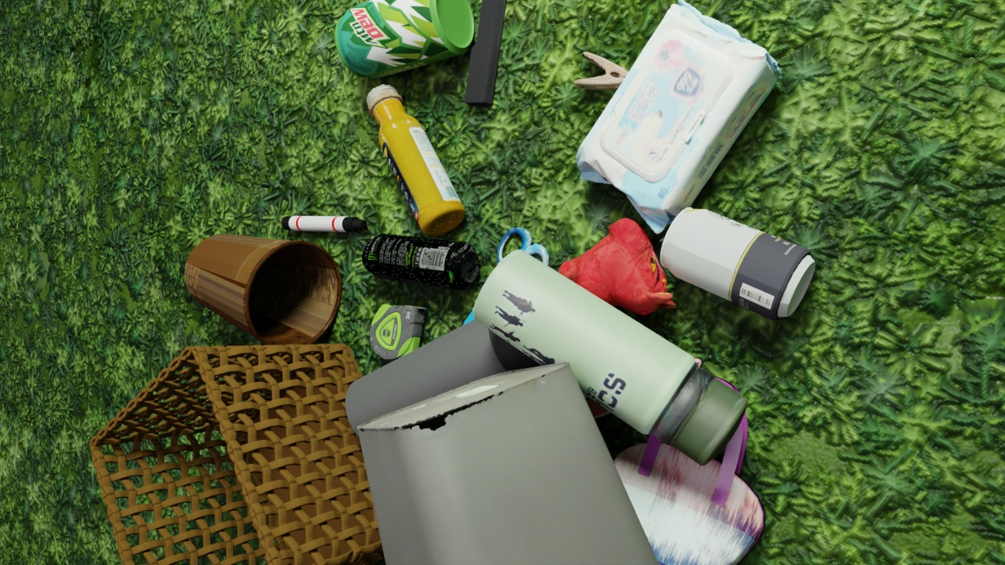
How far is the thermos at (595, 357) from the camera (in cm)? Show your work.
Edges: (485, 282), (731, 435)
Actual size parallel to the image plane ≈ 24.4 cm
Size in pixels = sqrt((731 - 485)^2 + (435 - 282)^2) = 290 px
Focal length ≈ 720 px
Distance from the camera = focal length * actual size / size in pixels = 720 * 24.4 / 290 = 60.6 cm
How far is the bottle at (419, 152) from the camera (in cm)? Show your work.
Edges: (376, 86), (448, 231)
Actual size parallel to the image plane ≈ 18.3 cm
Size in pixels = sqrt((448 - 376)^2 + (231 - 86)^2) = 162 px
Distance from the camera = focal length * actual size / size in pixels = 720 * 18.3 / 162 = 81.3 cm
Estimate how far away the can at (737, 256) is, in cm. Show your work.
Edges: (666, 231), (806, 291)
Actual size parallel to the image plane ≈ 13.0 cm
Size in pixels = sqrt((806 - 666)^2 + (291 - 231)^2) = 152 px
Distance from the camera = focal length * actual size / size in pixels = 720 * 13.0 / 152 = 61.6 cm
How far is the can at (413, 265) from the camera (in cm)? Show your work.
Edges: (361, 255), (480, 268)
Actual size parallel to the image plane ≈ 13.2 cm
Size in pixels = sqrt((480 - 361)^2 + (268 - 255)^2) = 120 px
Distance from the camera = focal length * actual size / size in pixels = 720 * 13.2 / 120 = 79.2 cm
